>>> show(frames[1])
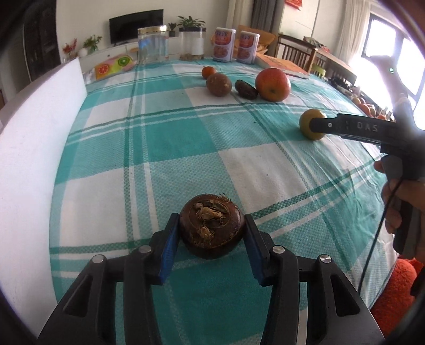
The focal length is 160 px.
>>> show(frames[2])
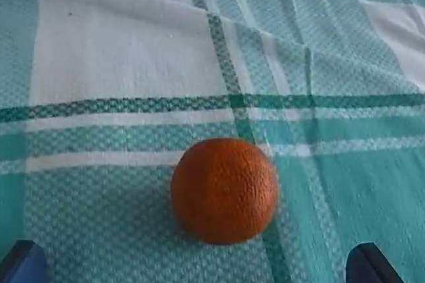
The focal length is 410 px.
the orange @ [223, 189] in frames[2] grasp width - 31 mm.
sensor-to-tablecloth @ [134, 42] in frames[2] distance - 169 mm.
